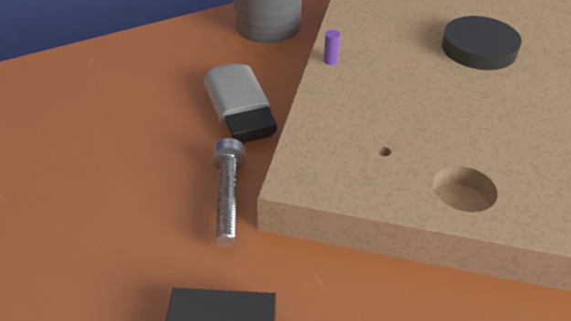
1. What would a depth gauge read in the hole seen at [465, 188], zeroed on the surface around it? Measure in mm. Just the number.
11
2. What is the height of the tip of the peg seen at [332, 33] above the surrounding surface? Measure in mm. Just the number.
16
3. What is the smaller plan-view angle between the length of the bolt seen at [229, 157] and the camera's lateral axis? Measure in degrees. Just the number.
88
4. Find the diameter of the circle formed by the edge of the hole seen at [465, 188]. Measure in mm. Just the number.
26
